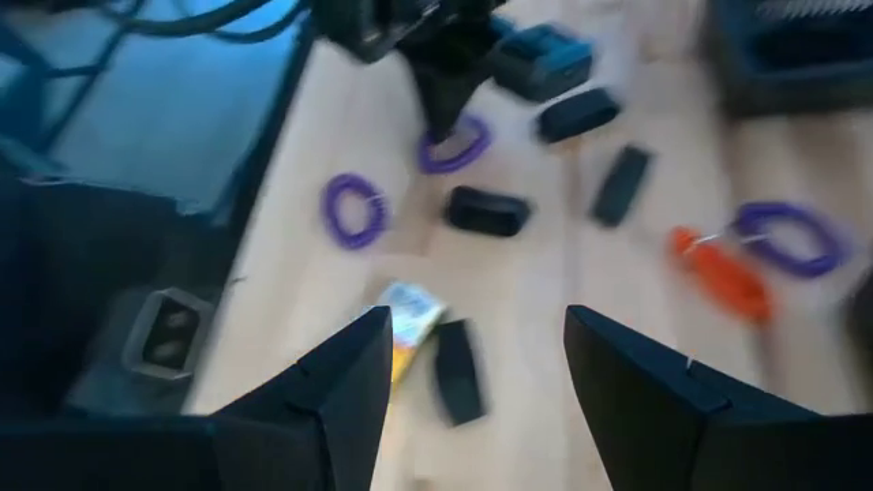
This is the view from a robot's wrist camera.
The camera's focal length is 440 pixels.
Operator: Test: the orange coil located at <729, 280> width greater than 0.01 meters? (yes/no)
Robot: yes
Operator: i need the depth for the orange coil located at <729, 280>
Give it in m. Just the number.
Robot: 0.246
